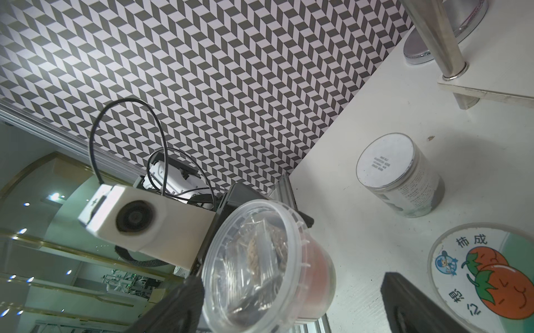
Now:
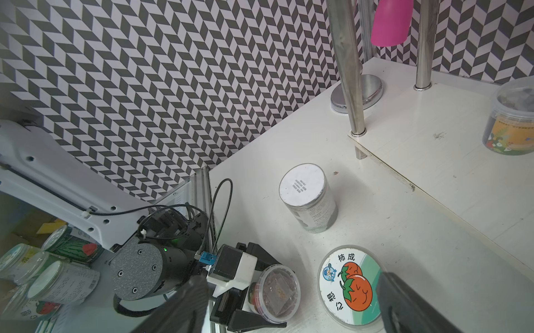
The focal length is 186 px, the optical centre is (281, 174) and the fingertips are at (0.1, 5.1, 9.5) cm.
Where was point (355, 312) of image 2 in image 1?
[506, 320]
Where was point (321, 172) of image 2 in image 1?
[407, 139]
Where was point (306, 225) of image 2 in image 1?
[400, 209]
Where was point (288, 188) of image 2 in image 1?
[367, 169]
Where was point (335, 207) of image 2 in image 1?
[438, 180]
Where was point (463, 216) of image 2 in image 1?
out of view
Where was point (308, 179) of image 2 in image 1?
[390, 152]
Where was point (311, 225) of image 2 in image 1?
[407, 208]
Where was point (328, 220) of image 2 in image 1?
[432, 198]
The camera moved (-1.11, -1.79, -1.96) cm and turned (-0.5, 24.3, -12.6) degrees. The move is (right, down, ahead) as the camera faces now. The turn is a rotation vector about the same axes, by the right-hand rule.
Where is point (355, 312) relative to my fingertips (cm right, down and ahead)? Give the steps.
Match in image 1: (506, 320)
Lens distortion: small
Without the rotation = (506, 320) rotated by (0.5, -24.3, 12.6) degrees = (348, 304)
Disparity in y = 304 - 312 = -8 px, too small to triangulate
Depth ≈ 19.7 cm
Right of the camera ≈ 7.7 cm
Down from the camera ≈ 13.7 cm
From the fingertips = (right, down, depth) - fingertips = (7.7, 13.7, 19.7) - (0.1, 5.1, 9.5) = (7.6, 8.6, 10.2) cm
Between the fingers? no
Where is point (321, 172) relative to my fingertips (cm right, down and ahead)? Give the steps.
Match in image 1: (407, 139)
Lens distortion: small, but non-square pixels can throw off triangulation
Depth ≈ 30.6 cm
Right of the camera = (x - centre x) * depth / focal length = (321 - 281) * 30.6 / 186 = 6.6 cm
Down from the camera = (y - centre y) * depth / focal length = (172 - 174) * 30.6 / 186 = -0.3 cm
From the fingertips = (right, down, depth) - fingertips = (6.6, -0.3, 30.6) - (0.1, 5.1, 9.5) = (6.5, -5.4, 21.1) cm
Between the fingers? no
